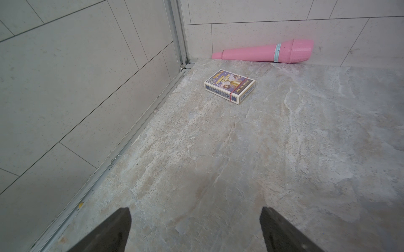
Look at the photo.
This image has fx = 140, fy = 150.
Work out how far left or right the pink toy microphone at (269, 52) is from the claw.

right 16.8cm

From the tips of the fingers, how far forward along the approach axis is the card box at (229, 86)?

22.4cm

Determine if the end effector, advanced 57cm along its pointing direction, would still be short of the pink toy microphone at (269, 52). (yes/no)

no

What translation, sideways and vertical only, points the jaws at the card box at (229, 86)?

right 6.6cm, up 3.8cm

